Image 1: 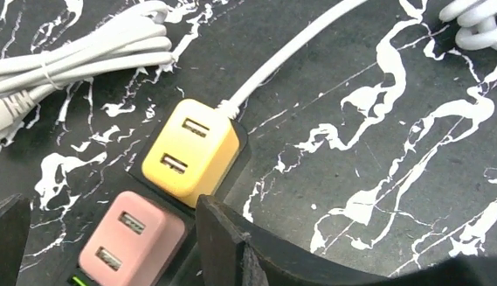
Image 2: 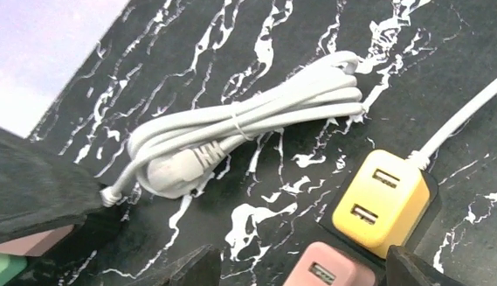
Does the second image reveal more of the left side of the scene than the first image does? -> yes
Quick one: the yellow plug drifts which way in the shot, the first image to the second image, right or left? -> right
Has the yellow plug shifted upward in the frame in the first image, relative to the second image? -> yes
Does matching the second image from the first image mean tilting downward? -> no
